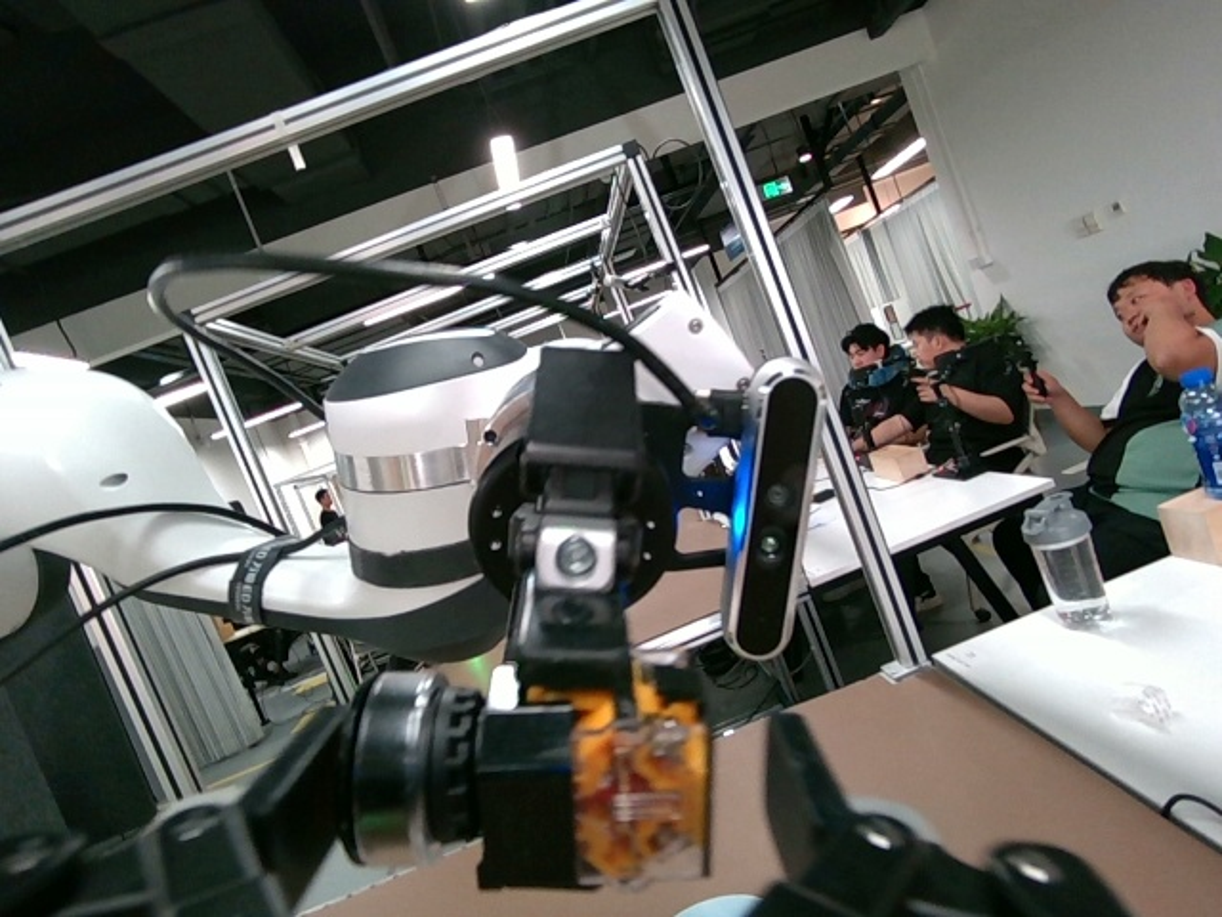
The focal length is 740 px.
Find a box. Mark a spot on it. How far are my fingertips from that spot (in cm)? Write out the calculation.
Where the fingertips would meet: pixel (567, 730), depth ≈ 16.4 cm
Box: pixel (1190, 516), depth ≈ 122.4 cm
Ahead = object depth - fingertip depth = 122.4 - 16.4 = 106.0 cm
Right of the fingertips ≈ 97.2 cm
Down from the fingertips ≈ 3.2 cm
Total distance = sqrt(ahead^2 + right^2 + down^2) = sqrt(106.0^2 + 97.2^2 + 3.2^2) = 143.9 cm
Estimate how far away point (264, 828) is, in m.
0.11
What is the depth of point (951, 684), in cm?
114.7
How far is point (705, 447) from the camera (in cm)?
26.4
